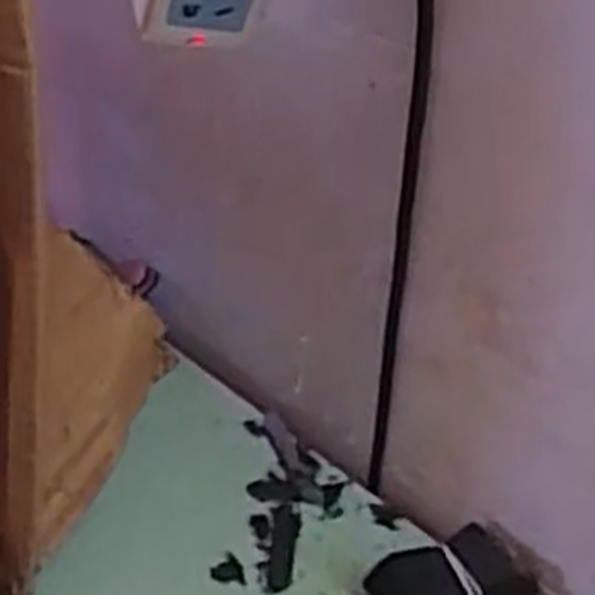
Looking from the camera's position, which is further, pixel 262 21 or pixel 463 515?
pixel 463 515

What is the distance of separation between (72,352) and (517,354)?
21.2 centimetres

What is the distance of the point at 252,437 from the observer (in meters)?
0.640

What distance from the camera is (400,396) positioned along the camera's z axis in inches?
22.96

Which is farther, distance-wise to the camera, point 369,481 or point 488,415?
point 369,481

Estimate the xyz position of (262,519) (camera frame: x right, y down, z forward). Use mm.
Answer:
(-18, 116, 594)

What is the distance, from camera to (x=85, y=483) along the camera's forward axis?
0.546 metres

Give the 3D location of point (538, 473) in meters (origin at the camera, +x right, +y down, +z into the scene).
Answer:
(0.115, 0.084, 0.539)

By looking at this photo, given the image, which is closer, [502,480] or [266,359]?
[502,480]

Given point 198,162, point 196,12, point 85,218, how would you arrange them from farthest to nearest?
1. point 85,218
2. point 198,162
3. point 196,12

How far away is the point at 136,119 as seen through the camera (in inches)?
24.39

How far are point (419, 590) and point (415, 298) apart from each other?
14.1cm

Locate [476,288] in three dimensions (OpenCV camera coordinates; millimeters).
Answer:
(81, -4, 506)

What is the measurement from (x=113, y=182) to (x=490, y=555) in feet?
0.993

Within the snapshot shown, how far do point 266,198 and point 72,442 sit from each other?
154mm

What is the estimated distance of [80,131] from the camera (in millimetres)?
660

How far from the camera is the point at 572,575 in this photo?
0.555 metres

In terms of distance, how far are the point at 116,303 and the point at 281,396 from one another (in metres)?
0.140

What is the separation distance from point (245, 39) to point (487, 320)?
0.545 ft

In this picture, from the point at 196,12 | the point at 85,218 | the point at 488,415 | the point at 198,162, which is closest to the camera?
the point at 196,12

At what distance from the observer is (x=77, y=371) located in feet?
1.794

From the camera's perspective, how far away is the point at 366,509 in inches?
24.01

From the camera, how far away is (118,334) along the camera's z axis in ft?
1.801
